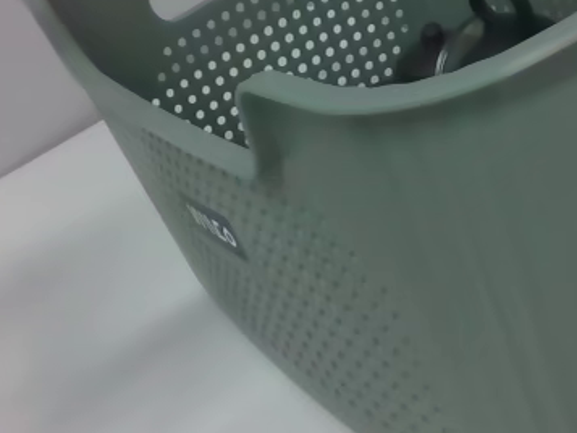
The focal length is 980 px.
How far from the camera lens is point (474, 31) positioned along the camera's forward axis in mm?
502

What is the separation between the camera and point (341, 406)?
38.9cm

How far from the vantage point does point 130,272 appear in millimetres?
603

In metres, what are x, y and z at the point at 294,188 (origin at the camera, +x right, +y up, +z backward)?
(0.002, 0.008, -0.280)

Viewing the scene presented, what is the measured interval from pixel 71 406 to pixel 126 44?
18.9 centimetres

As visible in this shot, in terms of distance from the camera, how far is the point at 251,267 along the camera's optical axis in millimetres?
378

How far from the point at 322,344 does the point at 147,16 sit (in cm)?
23.8

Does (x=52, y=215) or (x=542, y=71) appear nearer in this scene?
(x=542, y=71)

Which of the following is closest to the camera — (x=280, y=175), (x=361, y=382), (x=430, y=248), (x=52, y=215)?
(x=430, y=248)

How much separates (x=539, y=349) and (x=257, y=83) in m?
0.10

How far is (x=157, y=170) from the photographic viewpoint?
430mm

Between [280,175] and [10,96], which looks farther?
[10,96]

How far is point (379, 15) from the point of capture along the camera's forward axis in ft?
1.88

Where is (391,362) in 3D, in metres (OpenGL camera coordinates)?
(0.032, -0.046, -0.306)

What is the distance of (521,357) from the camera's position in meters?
0.26

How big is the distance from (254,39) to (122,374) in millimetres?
197

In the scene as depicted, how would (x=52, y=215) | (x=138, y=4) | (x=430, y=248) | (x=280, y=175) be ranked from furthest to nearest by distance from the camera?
(x=52, y=215), (x=138, y=4), (x=280, y=175), (x=430, y=248)

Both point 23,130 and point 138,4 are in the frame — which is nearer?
point 138,4

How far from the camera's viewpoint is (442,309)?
257mm

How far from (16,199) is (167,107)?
264mm

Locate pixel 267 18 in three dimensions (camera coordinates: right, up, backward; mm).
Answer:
(-12, 111, -550)

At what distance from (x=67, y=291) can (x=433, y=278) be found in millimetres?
404

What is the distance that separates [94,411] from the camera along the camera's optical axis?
1.653 ft
